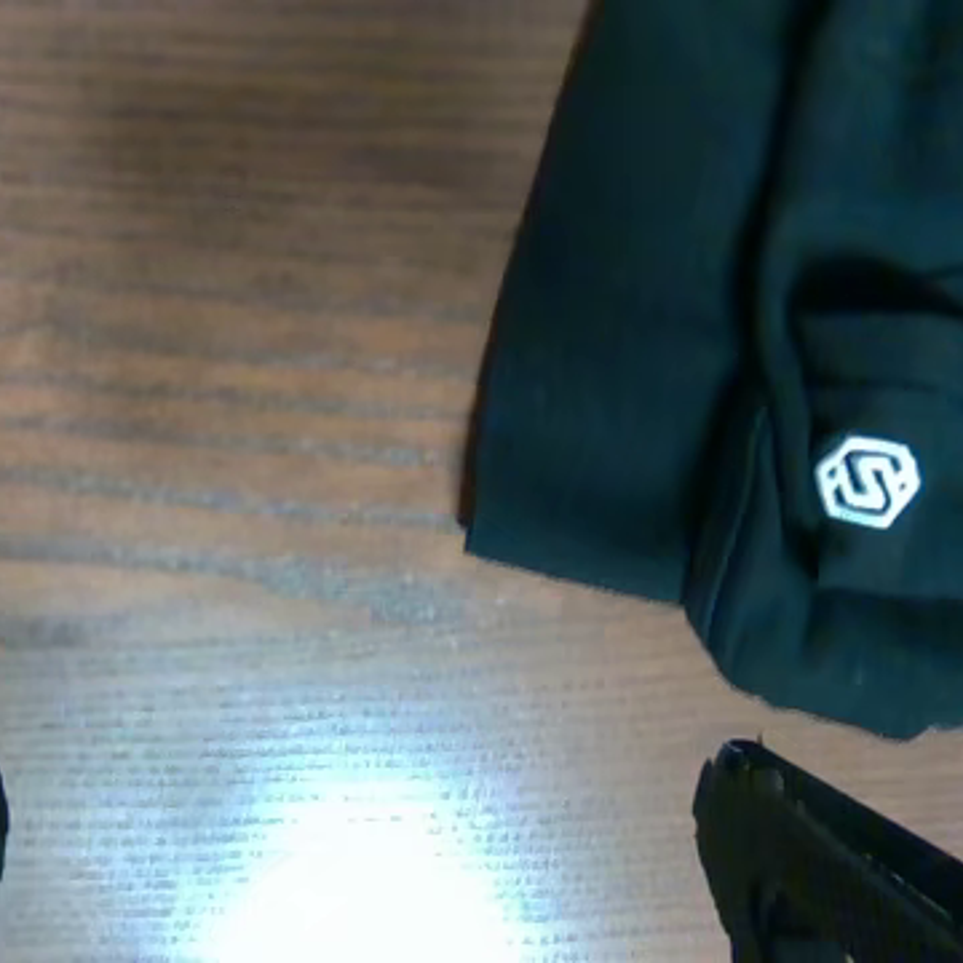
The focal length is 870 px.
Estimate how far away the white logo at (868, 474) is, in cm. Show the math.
True size ≈ 1.7 cm
Opposite edges: (859, 525), (876, 438)
Size in pixels = √((876 - 859)² + (525 - 438)²) = 89 px
Distance from the camera = focal length · true size / size in pixels = 870 · 1.7 / 89 = 16.6 cm
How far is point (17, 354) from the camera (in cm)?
19.0
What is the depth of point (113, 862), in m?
0.202
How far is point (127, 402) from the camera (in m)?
0.193
